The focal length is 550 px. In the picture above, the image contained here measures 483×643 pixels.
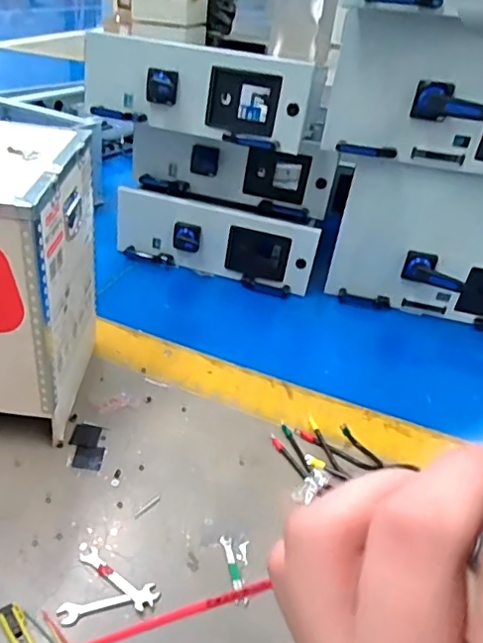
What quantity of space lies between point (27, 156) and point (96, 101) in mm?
679

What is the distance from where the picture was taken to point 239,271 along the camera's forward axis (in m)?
1.628

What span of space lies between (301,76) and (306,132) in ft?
1.232

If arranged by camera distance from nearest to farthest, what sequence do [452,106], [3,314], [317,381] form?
[3,314] < [452,106] < [317,381]

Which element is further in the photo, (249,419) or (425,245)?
(425,245)

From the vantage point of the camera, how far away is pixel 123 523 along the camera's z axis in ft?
2.829

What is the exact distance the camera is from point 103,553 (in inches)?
31.90

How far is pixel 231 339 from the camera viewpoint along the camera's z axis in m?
1.618

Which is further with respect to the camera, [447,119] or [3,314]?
[447,119]

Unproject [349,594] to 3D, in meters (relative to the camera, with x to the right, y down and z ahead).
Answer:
(0.026, 0.064, 0.126)

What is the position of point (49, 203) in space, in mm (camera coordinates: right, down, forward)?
(-284, -172, 814)

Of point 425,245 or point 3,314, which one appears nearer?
point 3,314

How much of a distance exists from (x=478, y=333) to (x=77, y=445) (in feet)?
3.665

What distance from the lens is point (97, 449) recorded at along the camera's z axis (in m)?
0.994

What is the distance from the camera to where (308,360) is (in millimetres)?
1637

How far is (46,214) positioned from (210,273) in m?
0.856

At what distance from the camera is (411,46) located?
4.155 ft

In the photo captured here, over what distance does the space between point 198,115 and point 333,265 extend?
1.712 ft

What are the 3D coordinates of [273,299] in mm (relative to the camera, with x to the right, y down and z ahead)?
(86, -57, 1608)

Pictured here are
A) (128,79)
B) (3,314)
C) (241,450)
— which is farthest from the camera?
(128,79)

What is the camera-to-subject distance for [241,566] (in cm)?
83.2

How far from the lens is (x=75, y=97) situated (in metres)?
2.614

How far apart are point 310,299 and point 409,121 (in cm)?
49.1
